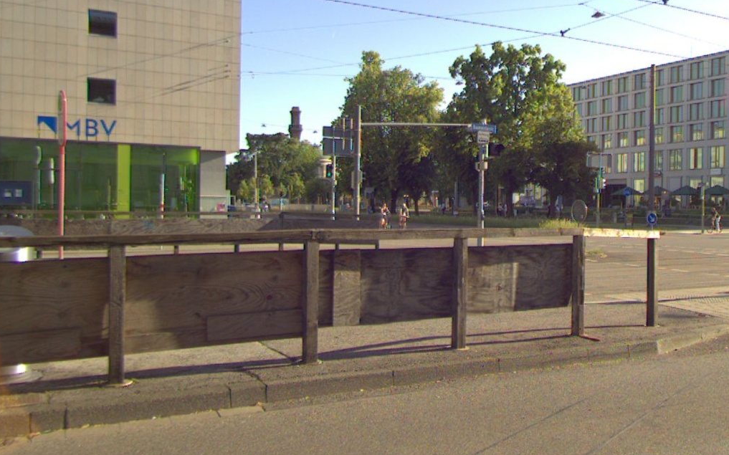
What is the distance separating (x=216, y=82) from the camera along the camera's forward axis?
39705 mm

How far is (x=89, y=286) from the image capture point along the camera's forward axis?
5323 millimetres

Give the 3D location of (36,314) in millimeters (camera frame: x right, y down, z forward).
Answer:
(-2200, 563, 5164)

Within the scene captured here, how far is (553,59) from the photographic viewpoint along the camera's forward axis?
6519 cm

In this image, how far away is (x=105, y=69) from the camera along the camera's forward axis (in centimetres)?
3757

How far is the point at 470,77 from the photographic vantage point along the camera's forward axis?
211ft

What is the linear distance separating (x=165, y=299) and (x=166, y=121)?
34912 mm

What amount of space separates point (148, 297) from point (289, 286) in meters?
1.05

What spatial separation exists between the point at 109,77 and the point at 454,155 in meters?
38.1

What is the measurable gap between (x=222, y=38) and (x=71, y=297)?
3644 cm

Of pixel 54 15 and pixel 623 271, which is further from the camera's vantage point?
pixel 54 15

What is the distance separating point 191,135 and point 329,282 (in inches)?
1372

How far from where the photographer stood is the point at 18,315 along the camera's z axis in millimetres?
5123

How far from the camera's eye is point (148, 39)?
1505 inches

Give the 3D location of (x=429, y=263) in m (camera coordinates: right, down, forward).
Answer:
(0.60, 0.31, 6.35)

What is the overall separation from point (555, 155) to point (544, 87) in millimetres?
6421

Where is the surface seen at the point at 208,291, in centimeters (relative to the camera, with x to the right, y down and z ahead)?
(-116, 46, 562)

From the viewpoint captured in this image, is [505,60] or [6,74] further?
[505,60]

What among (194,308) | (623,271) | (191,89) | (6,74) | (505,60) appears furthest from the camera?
(505,60)

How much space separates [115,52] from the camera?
37693 millimetres

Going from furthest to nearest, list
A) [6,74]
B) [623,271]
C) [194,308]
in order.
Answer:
[6,74], [623,271], [194,308]

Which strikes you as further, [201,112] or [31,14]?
[201,112]

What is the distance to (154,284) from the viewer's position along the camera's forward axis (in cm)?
547
